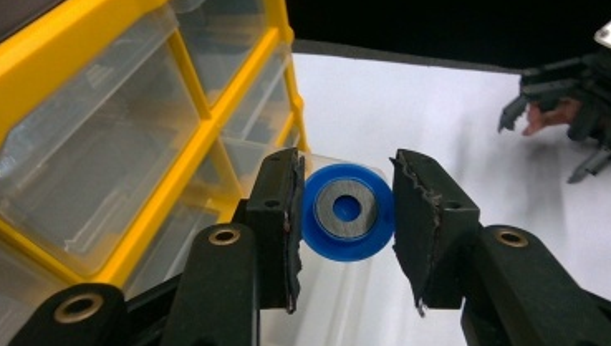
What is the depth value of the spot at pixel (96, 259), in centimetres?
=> 17.4
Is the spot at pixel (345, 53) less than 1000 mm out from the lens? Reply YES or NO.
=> YES
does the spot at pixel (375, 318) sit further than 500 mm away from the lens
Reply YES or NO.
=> NO
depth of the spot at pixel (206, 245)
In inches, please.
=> 2.7
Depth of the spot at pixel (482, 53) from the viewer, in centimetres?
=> 60.1
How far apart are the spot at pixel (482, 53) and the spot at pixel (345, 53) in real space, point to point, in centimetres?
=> 24.1
